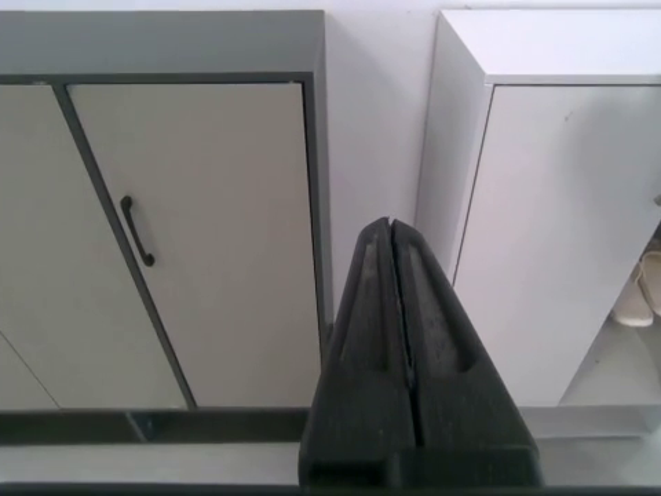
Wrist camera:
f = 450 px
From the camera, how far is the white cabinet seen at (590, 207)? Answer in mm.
I'd say 511 mm.
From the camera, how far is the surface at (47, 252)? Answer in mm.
I'd say 583 mm.
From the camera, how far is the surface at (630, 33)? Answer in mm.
I'd say 524 mm.
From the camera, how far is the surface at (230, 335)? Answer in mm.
I'd say 677 mm.
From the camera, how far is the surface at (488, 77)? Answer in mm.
I'd say 418 mm.
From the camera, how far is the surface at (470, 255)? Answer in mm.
I'd say 561 mm.
